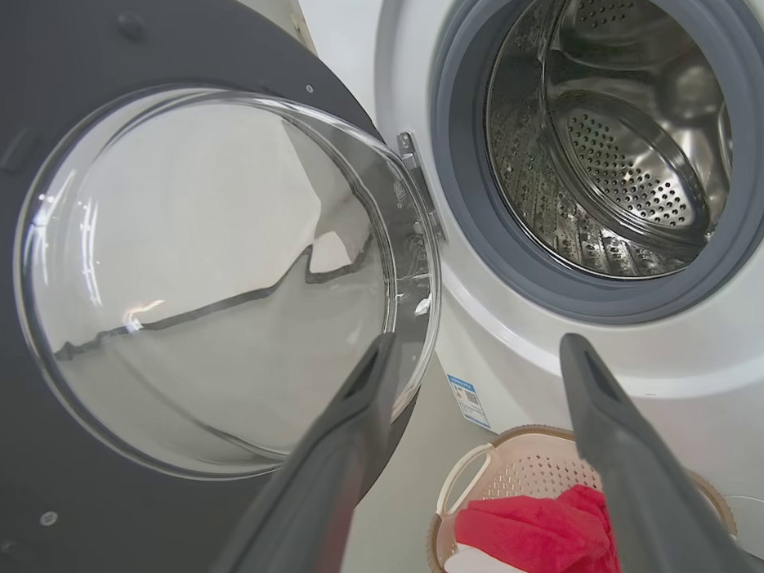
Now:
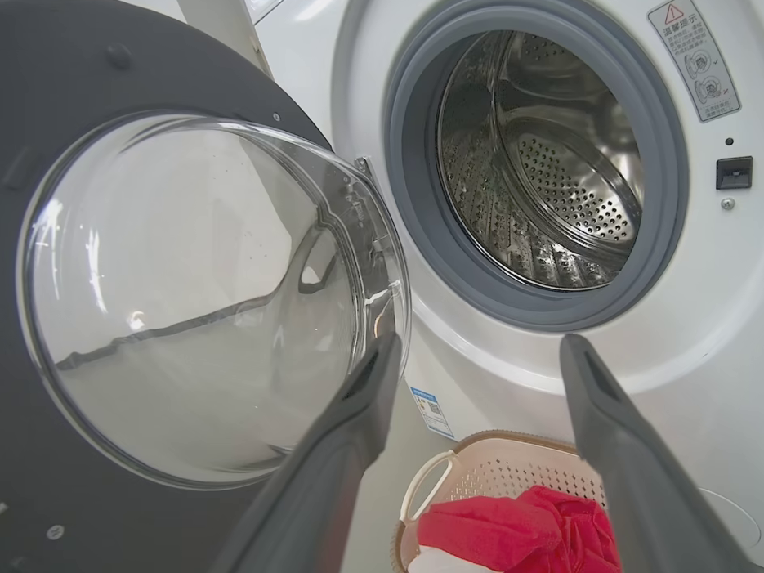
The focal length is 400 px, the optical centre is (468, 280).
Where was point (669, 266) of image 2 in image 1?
[754, 255]
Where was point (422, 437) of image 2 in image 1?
[459, 427]
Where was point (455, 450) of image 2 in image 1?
[494, 444]
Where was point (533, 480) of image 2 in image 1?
[575, 478]
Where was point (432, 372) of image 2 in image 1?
[470, 360]
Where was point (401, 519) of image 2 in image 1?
[437, 512]
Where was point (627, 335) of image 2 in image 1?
[695, 331]
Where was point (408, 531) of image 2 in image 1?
[445, 527]
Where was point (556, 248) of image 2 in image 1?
[605, 233]
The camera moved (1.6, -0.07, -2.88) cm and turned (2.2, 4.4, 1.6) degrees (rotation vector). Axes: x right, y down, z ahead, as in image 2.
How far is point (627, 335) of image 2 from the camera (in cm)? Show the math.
In image 1: (695, 331)
Lens distortion: small
Without the rotation = (695, 331) rotated by (-2.2, -4.4, -1.6) degrees = (659, 339)
Parallax in x = 659 - 627 = 32 px
Pixels from centre = 659 - 468 = 191 px
Depth = (focal length * move right - pixels from centre * move ahead) / parallax = (400 * 1.6 - 191 * (-2.88)) / 32 = (640 - (-550.08)) / 32 = 1190.08 / 32 = 37.2 cm
